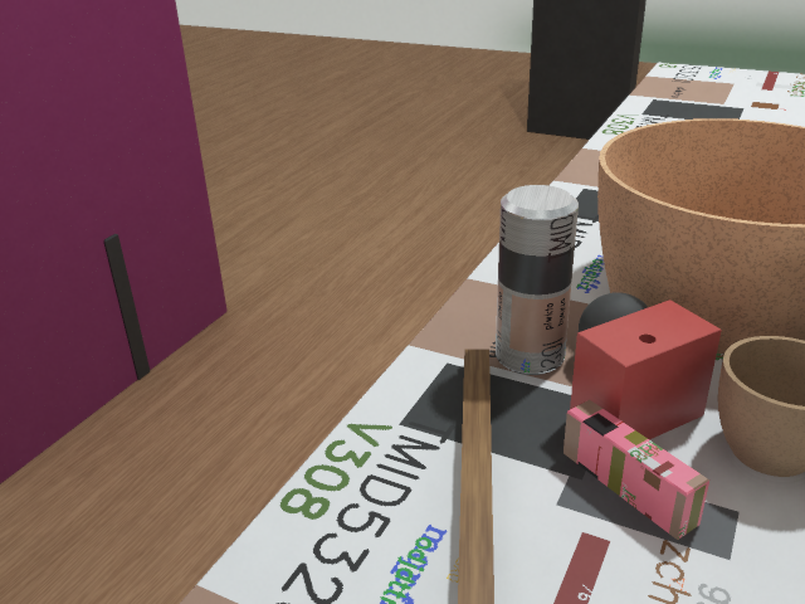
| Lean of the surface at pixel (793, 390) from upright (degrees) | 13 degrees |
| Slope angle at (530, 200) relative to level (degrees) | 0 degrees |
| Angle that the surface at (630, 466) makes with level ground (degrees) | 90 degrees |
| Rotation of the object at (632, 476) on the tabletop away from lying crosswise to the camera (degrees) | 56 degrees |
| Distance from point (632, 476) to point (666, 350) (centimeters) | 8 cm |
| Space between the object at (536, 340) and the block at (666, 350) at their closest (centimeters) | 5 cm |
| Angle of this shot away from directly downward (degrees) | 60 degrees |
